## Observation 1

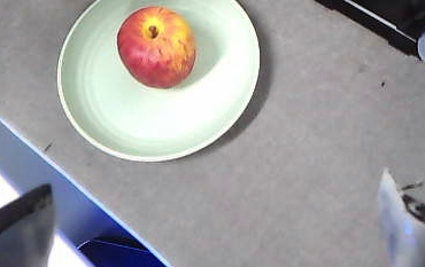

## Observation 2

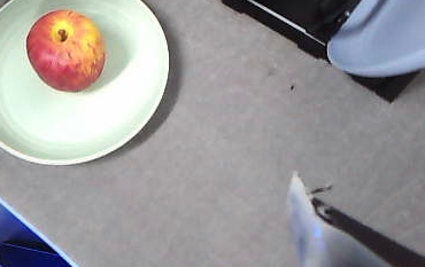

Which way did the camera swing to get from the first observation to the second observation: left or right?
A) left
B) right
B
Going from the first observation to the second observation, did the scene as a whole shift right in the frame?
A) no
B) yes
A
